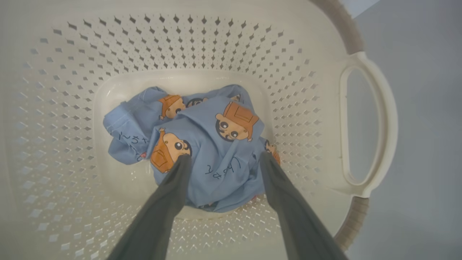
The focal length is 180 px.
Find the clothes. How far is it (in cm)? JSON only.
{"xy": [216, 144], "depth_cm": 18.5}
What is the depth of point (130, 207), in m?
0.20
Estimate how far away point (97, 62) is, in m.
0.19
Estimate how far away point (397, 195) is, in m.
0.28
